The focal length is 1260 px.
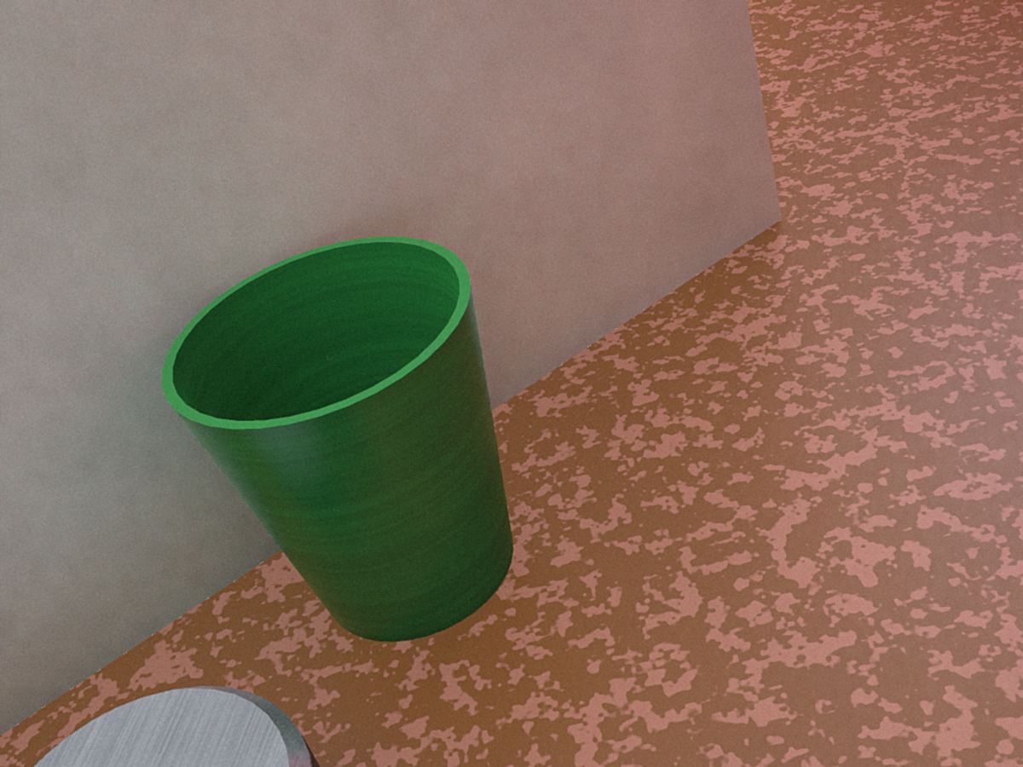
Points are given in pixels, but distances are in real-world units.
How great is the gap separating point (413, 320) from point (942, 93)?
0.951 ft

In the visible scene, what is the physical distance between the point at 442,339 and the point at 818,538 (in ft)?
0.405

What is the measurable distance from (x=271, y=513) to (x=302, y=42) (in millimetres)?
131

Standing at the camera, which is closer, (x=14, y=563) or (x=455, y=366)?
(x=455, y=366)

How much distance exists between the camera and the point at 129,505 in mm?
372

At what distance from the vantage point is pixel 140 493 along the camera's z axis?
37.3 centimetres

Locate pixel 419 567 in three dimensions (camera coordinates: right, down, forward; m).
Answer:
(-0.025, 0.050, 0.342)

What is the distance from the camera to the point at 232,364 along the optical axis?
0.362 m

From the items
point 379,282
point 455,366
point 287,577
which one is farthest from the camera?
point 287,577

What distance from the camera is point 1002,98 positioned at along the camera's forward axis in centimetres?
52.1

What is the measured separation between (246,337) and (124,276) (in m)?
0.039

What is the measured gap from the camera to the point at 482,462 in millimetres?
343

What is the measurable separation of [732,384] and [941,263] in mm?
91

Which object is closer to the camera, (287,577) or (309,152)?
(309,152)

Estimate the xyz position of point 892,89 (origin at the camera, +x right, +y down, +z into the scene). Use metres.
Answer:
(0.167, -0.129, 0.552)

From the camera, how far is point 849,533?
351 millimetres

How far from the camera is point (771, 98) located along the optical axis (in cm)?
57.6

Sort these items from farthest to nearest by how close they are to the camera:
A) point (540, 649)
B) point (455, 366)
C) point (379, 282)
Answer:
point (379, 282), point (540, 649), point (455, 366)

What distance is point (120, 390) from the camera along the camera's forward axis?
1.173 ft

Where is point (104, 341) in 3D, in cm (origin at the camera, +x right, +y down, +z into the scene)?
(-11.3, -1.2, 34.9)

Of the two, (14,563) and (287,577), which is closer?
(14,563)

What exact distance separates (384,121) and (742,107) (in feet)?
0.488

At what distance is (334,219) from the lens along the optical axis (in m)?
0.377
